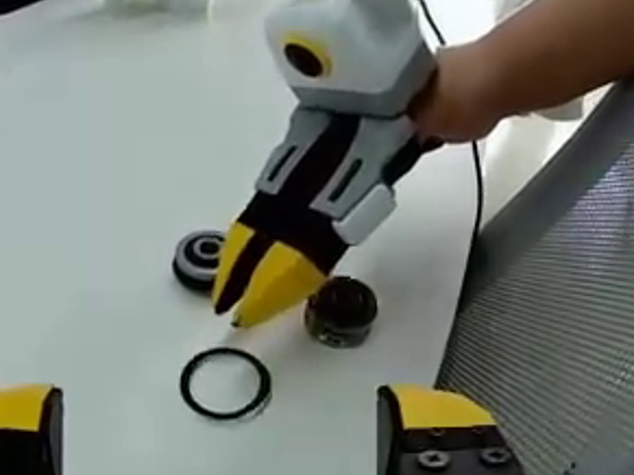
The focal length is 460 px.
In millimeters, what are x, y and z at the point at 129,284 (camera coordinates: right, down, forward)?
(-117, 32, 273)

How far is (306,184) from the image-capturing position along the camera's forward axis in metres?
0.246

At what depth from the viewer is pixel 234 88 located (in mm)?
525

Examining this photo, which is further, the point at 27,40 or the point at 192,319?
the point at 27,40

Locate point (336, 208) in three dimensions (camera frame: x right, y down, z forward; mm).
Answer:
(9, -14, 221)

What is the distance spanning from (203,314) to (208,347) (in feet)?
0.080

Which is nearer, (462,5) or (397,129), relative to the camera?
(397,129)

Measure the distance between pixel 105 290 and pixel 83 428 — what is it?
0.096 meters

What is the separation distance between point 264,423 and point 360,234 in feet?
0.348

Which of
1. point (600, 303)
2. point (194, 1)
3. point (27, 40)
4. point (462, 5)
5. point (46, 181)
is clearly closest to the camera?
point (600, 303)

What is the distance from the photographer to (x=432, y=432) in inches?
3.68

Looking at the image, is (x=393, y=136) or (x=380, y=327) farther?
(x=380, y=327)

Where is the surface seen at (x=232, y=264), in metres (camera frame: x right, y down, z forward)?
(-0.044, 0.015, 0.239)

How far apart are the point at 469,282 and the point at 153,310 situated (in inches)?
9.28

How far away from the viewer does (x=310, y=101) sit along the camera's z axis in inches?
10.08

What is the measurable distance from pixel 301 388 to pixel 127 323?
107 millimetres

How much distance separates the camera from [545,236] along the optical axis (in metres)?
0.305

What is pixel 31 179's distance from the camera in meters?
0.336

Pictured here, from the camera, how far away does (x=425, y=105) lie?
239 mm

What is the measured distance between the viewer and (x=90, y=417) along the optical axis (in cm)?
20.0

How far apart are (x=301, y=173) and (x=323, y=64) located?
0.062 meters

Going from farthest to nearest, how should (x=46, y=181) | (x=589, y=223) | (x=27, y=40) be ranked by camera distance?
1. (x=27, y=40)
2. (x=46, y=181)
3. (x=589, y=223)

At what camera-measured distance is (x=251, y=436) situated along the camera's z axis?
21.2cm
